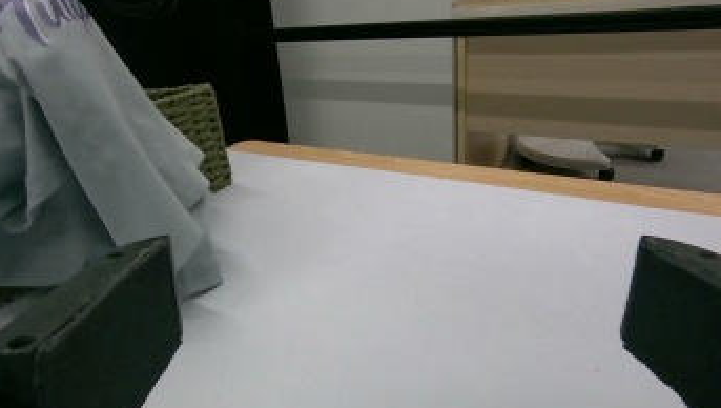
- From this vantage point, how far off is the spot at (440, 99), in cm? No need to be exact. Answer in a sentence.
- Measured from the camera, the spot at (440, 99) is 162cm away.
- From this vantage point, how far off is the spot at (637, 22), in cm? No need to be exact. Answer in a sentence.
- Measured from the camera, the spot at (637, 22) is 97cm away.
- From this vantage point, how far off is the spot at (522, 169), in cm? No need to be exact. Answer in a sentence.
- Measured from the camera, the spot at (522, 169) is 207cm away.
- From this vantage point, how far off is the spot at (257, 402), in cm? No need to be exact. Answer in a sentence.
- Measured from the camera, the spot at (257, 402) is 25cm away.
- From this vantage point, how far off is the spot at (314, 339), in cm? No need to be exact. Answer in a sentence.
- Measured from the camera, the spot at (314, 339) is 29cm away.
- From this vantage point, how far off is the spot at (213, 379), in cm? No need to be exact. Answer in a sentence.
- Measured from the camera, the spot at (213, 379) is 27cm away.
